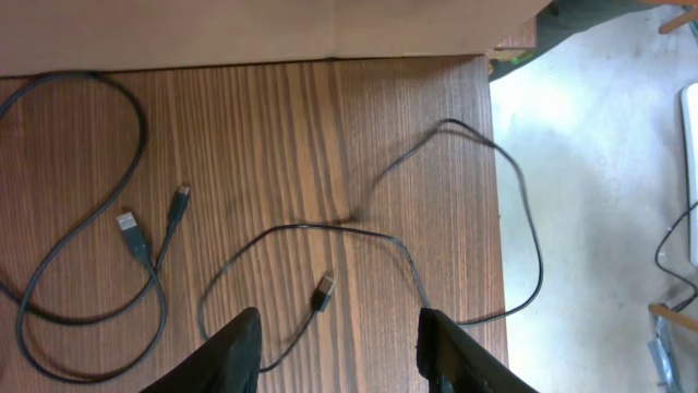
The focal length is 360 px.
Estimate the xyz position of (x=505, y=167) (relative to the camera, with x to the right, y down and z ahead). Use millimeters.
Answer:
(531, -93, 1171)

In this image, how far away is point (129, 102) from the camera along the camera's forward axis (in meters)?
0.300

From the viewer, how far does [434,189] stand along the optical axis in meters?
0.326

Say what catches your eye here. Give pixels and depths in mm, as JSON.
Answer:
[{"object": "USB plug", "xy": [324, 292], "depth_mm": 314}]

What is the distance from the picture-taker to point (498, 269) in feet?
1.092

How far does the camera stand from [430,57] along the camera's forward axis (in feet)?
1.062

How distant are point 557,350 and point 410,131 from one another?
1.248 m

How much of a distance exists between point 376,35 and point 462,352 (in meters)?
0.256

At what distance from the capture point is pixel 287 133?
0.313m

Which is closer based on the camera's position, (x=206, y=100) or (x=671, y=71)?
(x=206, y=100)

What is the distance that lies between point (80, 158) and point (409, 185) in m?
0.286

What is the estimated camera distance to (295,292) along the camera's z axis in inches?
12.40

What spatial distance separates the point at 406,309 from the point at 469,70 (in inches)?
9.00

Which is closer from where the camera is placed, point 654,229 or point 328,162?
point 328,162

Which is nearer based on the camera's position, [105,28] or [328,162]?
[105,28]

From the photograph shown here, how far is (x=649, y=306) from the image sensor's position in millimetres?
1232

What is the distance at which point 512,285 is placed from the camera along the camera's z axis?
3.868ft

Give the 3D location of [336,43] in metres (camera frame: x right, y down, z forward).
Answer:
(-0.007, -0.121, 0.281)
